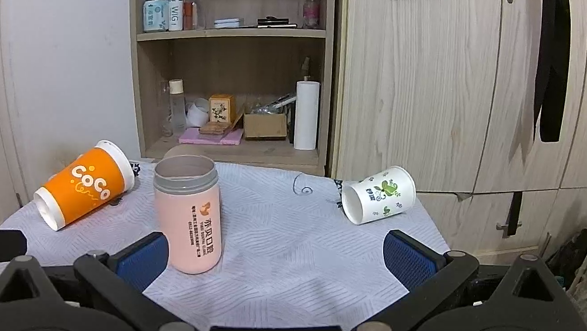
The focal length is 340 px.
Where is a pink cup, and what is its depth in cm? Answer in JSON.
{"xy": [185, 181], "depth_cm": 28.0}
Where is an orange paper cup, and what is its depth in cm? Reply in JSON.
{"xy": [100, 174], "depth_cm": 41.0}
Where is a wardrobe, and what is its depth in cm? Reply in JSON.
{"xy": [434, 81], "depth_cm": 67.6}
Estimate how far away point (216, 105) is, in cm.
98.7
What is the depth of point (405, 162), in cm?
75.4
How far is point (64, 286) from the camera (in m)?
0.07
